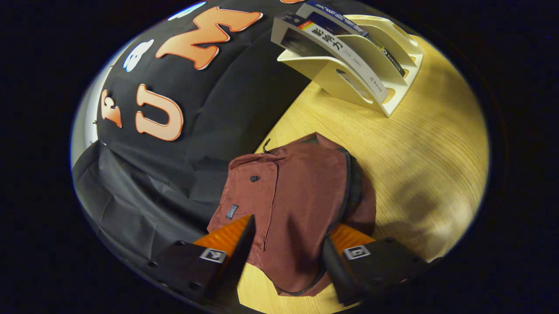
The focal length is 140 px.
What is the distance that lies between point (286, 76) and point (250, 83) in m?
0.15

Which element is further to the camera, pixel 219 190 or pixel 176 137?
pixel 219 190

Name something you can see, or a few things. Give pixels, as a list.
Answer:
- schoolbag (297,205)
- wooden table (419,165)

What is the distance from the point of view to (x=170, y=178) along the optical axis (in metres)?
0.65

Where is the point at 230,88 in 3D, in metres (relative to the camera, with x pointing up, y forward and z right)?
(0.311, 0.444, -0.186)

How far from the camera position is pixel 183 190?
664mm

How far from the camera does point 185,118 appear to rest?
18.96 inches

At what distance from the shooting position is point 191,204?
0.63 m

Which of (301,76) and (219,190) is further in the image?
(219,190)

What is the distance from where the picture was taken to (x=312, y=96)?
43.7 centimetres

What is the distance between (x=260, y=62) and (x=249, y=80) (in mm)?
97

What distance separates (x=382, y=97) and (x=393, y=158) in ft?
0.40

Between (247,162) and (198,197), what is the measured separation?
0.53 m

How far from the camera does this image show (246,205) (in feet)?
0.97

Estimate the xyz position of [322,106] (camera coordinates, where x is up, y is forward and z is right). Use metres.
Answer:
(0.171, 0.352, 0.123)

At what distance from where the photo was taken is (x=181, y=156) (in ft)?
2.10

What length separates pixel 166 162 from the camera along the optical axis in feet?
2.08

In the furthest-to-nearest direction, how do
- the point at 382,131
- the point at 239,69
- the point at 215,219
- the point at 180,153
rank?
1. the point at 180,153
2. the point at 239,69
3. the point at 215,219
4. the point at 382,131
